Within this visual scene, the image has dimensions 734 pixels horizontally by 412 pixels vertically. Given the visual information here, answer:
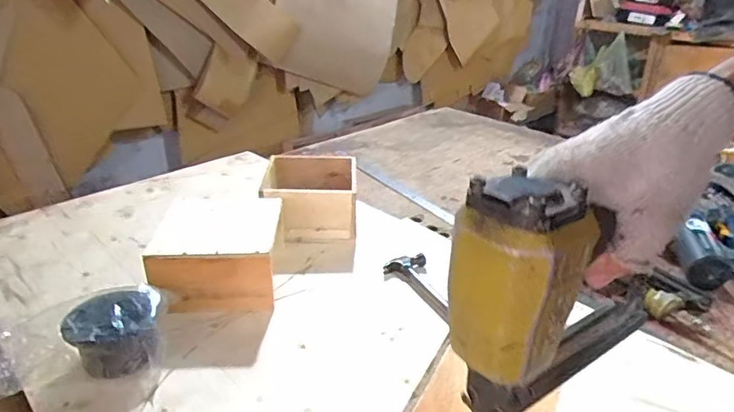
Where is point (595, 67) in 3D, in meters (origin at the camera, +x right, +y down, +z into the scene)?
(1.129, -0.684, 2.525)

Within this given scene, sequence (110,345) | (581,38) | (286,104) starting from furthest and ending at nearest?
(581,38) → (286,104) → (110,345)

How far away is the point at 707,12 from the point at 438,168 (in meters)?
1.675

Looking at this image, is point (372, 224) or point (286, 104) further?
point (286, 104)

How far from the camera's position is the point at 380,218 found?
971 millimetres

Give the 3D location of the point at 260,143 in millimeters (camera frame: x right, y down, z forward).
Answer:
(-411, -241, 1978)

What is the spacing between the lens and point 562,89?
2693 mm

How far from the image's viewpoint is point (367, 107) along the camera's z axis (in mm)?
2186

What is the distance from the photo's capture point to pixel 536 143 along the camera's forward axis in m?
1.335

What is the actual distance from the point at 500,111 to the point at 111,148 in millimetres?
1810

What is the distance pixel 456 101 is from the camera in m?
2.478

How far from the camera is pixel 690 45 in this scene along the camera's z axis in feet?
7.399

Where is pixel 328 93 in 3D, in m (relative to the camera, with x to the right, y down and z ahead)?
(-0.151, -0.441, 2.008)

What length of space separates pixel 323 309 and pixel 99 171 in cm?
120.4

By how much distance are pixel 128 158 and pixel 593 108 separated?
84.37 inches

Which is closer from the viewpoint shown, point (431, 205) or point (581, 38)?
point (431, 205)

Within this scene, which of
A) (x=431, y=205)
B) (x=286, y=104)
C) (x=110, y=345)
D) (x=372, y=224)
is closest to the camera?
(x=110, y=345)

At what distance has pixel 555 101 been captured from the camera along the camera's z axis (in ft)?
8.849

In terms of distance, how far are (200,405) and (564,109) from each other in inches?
101.83

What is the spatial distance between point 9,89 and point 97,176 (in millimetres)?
339

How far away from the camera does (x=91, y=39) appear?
4.795 feet

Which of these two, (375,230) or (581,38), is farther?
(581,38)

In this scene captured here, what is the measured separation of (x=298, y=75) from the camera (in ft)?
6.081
